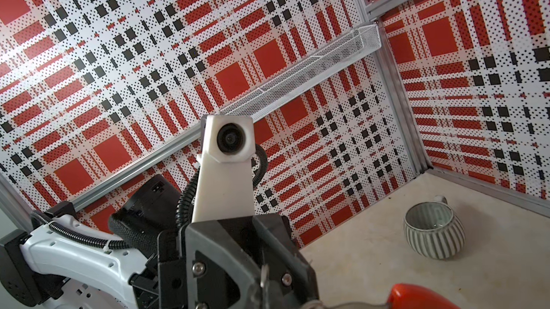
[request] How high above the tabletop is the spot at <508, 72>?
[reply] 0.245 meters
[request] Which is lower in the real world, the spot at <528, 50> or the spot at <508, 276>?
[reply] the spot at <508, 276>
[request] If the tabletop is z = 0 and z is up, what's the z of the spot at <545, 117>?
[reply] 0.157 meters
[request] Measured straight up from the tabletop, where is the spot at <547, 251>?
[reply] 0.000 meters
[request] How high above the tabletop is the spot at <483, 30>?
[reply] 0.327 meters
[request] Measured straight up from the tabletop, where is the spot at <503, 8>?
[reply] 0.353 meters
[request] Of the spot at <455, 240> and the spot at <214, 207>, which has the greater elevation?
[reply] the spot at <214, 207>
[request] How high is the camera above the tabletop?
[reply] 0.452 meters
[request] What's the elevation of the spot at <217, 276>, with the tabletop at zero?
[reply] 0.369 meters
